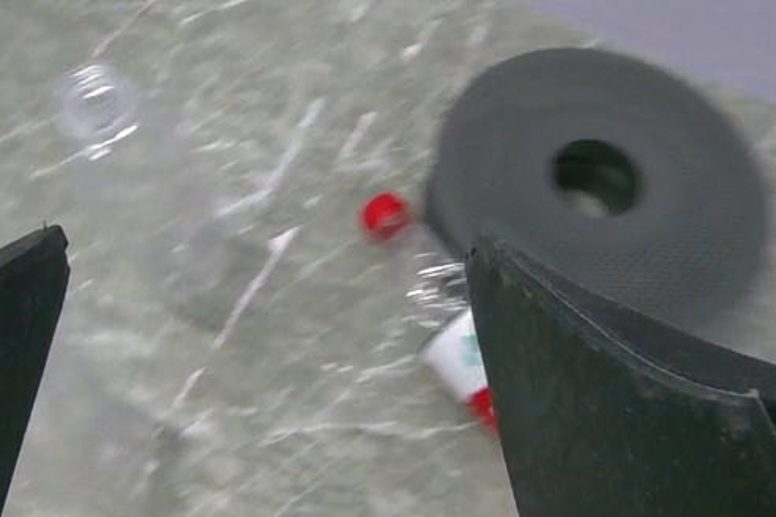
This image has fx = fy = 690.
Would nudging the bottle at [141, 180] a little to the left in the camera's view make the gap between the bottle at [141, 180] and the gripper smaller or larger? larger
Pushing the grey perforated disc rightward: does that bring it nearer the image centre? no
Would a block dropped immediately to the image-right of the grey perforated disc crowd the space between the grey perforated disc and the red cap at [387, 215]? no
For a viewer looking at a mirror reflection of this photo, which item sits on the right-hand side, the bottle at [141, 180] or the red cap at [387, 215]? the bottle
